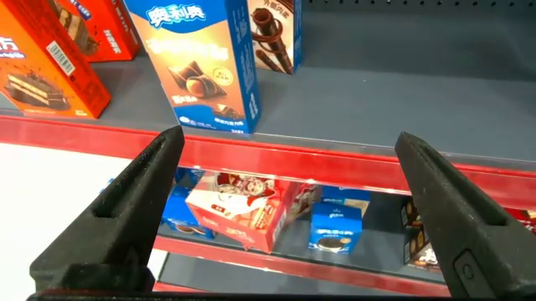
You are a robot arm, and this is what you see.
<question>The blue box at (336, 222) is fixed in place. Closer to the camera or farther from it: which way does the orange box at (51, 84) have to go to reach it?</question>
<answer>farther</answer>
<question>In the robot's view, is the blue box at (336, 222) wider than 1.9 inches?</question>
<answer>yep</answer>
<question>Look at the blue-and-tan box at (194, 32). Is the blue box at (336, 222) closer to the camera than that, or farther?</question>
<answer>farther</answer>
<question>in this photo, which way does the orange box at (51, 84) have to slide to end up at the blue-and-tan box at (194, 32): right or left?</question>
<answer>right</answer>
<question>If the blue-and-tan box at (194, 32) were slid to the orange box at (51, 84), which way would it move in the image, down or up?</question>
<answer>down</answer>
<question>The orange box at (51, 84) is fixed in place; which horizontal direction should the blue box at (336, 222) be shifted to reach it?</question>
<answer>left</answer>
